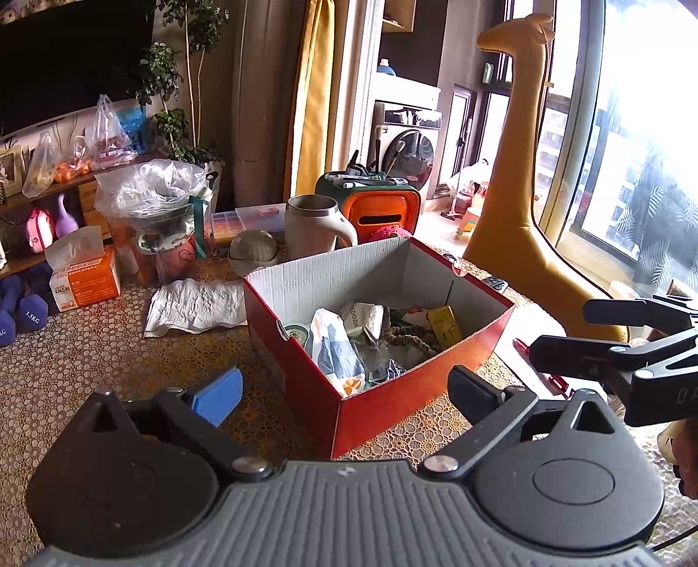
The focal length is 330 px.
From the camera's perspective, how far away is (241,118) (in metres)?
1.549

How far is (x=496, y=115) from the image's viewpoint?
2372 millimetres

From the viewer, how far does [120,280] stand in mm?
495

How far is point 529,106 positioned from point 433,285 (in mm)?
711

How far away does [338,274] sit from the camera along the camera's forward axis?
1.527 feet

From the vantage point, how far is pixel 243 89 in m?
1.449

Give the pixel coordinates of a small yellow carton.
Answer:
(445, 327)

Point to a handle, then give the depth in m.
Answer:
(343, 227), 0.526 m

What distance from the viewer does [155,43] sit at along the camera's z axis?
1.061 metres

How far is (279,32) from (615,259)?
9.005 feet

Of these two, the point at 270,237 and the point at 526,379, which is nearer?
the point at 526,379

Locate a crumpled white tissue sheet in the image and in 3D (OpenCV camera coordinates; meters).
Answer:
[196,305], at (-0.236, 0.025, 0.481)

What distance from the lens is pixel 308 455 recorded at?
305 mm

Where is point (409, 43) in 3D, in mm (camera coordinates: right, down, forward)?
(481, -1845, 1899)

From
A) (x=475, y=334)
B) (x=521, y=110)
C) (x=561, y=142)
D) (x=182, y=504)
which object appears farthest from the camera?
(x=561, y=142)

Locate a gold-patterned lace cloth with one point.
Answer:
(87,349)

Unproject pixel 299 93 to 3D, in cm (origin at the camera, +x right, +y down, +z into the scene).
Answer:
(-21.8, -94.9, 136.6)

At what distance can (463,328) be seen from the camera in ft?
1.523

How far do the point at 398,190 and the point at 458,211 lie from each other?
2.181 meters

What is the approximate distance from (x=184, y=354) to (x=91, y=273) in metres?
0.235

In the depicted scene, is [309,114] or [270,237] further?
[309,114]
